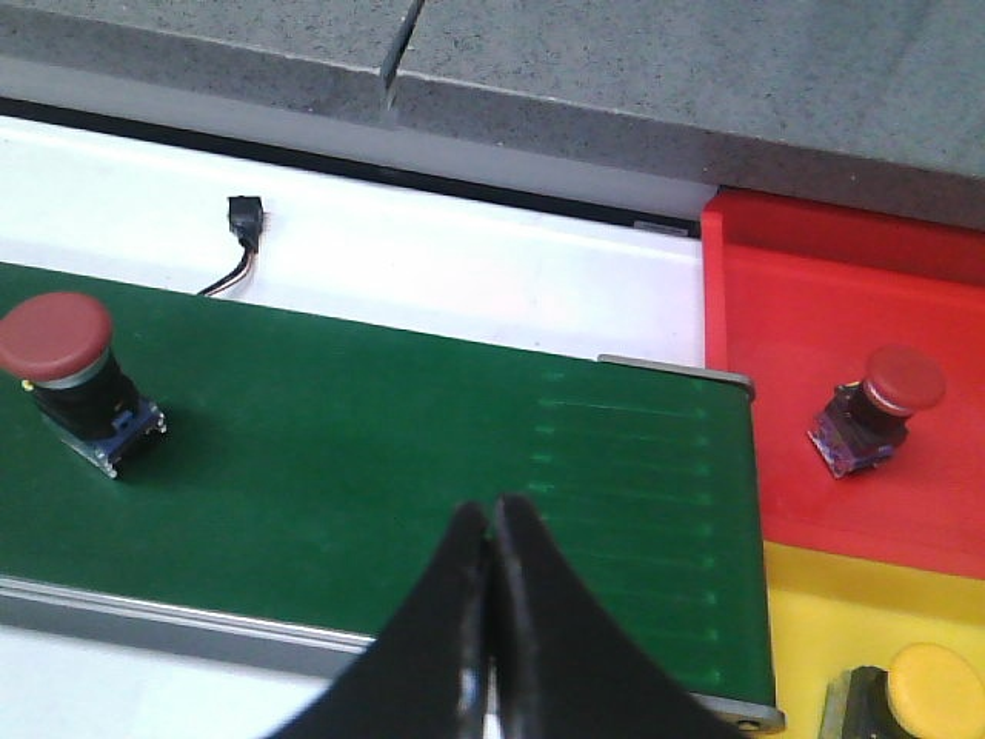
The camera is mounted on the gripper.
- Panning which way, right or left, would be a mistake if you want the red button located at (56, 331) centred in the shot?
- right
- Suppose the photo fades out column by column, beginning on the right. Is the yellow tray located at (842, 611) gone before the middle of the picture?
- yes
